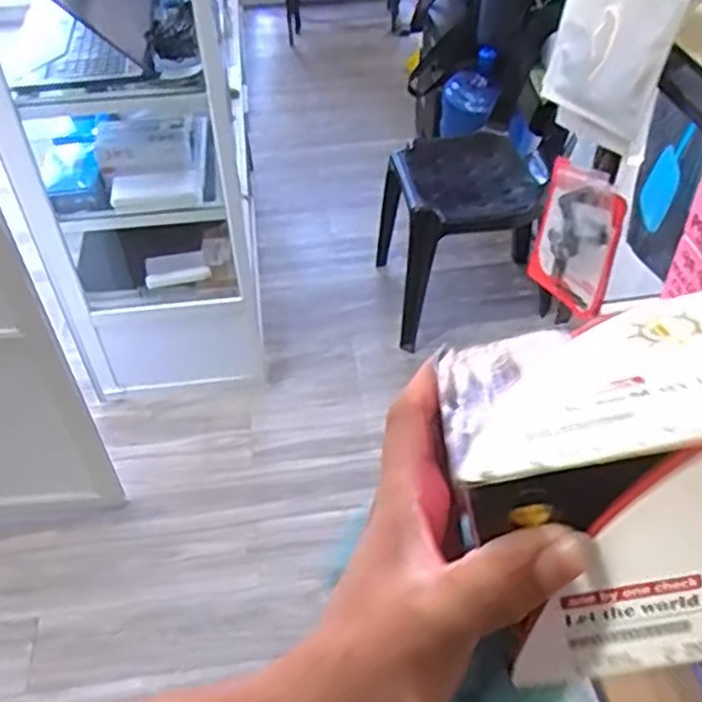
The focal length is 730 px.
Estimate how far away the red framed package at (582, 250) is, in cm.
76.0
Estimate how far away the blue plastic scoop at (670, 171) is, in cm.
128.8
